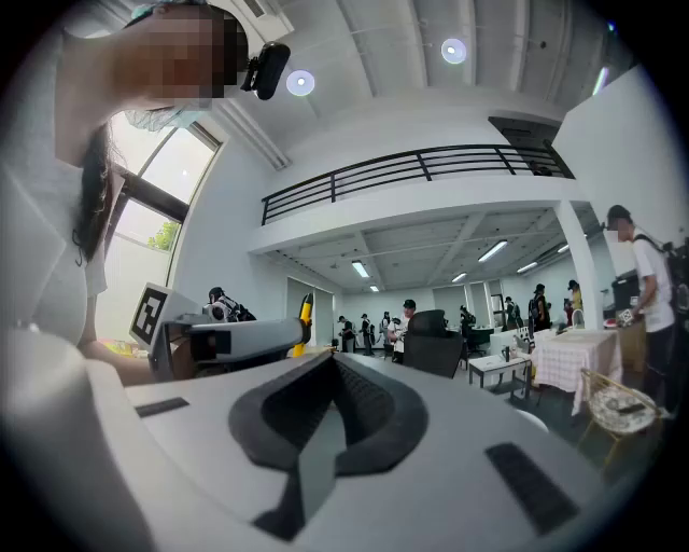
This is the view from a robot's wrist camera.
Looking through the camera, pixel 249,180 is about 8.8 feet away.
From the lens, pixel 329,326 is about 16.2 feet away.
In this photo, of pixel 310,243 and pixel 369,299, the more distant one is pixel 369,299.
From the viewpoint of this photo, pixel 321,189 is 8.6 feet away.
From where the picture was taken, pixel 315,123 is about 8.8 feet away.
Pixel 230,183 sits 7.5 feet from the camera.
